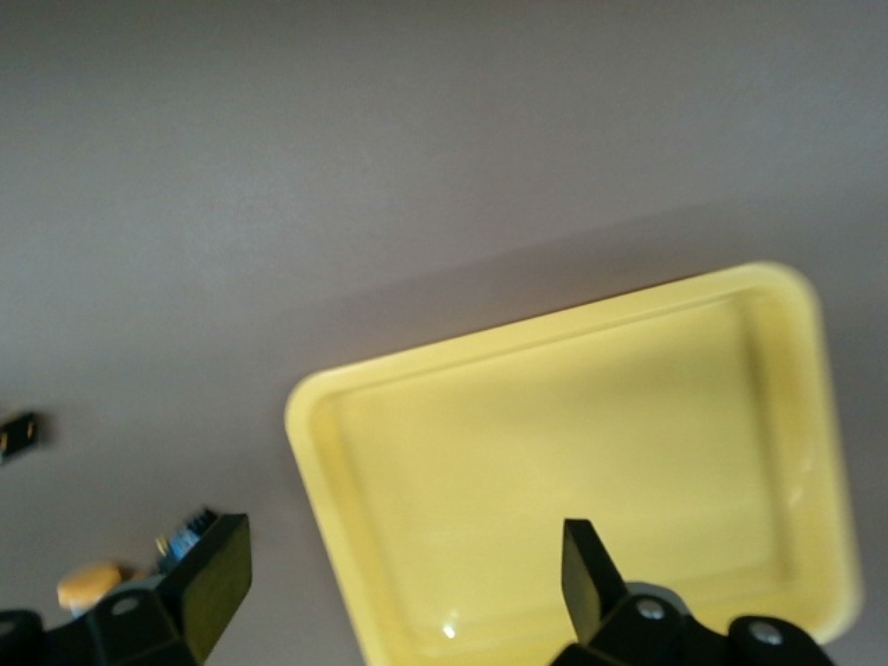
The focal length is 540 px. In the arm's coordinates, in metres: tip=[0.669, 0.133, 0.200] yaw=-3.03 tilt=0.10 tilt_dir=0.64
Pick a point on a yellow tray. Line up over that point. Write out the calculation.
Yellow tray: pixel (661, 415)
Where the gripper would land: (453, 373)
Offset right in the picture: about 0.141 m
Offset up in the picture: about -0.029 m
Picture right, in the arm's axes = (cos(yaw), sin(yaw)) = (cos(-3.03), sin(-3.03)) = (-0.994, -0.111)
Picture up, in the arm's axes = (-sin(yaw), cos(yaw)) = (0.111, -0.994)
Move = offset right * picture right + offset up * picture up = 0.141 * (-0.994, -0.111) + (-0.029) * (0.111, -0.994) = (-0.143, 0.013) m
Target = tip + move = (0.669, 0.133) + (-0.143, 0.013) = (0.526, 0.146) m
Distance to move = sqrt((-0.143)^2 + 0.013^2) = 0.144 m
Lined up to begin with (within 0.02 m)? 0.144 >= 0.02, so no
